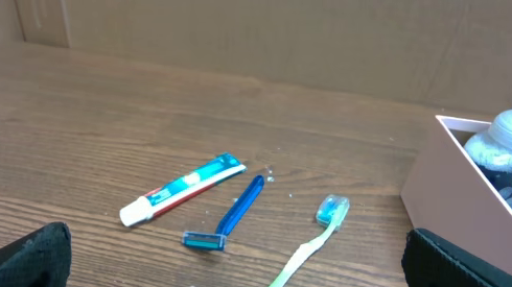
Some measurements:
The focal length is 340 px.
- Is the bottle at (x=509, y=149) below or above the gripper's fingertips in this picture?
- above
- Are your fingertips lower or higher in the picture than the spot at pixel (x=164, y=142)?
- lower
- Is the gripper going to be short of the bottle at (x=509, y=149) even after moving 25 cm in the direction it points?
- no
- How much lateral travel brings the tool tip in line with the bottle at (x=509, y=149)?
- 22.6 cm right
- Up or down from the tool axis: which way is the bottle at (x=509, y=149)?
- down
